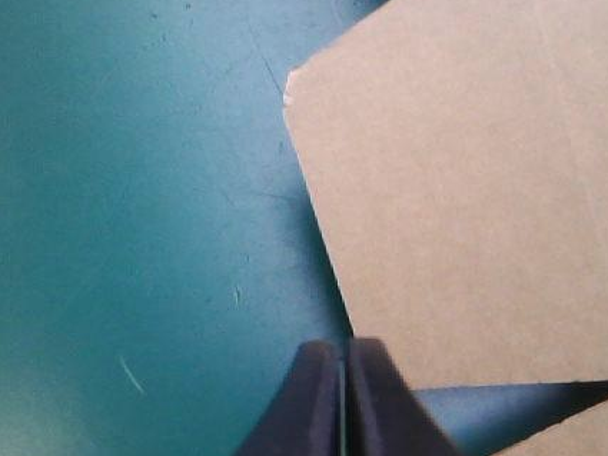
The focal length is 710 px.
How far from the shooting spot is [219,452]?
0.966ft

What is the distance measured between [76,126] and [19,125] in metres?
0.025

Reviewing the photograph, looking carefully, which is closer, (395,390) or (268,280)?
(395,390)

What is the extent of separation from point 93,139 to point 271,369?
0.130 meters

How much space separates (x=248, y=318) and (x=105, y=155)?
0.098 meters

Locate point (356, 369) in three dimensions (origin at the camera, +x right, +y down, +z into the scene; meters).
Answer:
(0.008, 0.021, 0.104)

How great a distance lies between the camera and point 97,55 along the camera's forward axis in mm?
331

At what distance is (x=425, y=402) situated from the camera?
0.299m

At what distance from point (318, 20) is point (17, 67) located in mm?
140

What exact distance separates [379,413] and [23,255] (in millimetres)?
256

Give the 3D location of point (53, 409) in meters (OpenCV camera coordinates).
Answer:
(-0.102, 0.074, 0.298)

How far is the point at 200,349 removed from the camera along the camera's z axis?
303 mm

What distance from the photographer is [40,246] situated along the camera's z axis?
31.2cm

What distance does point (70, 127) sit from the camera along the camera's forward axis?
324mm

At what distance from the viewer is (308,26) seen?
0.335 meters

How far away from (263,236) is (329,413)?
0.223 metres

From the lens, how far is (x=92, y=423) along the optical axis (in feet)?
0.973

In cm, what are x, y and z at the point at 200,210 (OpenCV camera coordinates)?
(-4.6, -0.8, 31.6)

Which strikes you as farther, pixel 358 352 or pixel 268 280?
pixel 268 280

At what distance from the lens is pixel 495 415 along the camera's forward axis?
0.297 metres

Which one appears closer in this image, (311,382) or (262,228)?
(311,382)
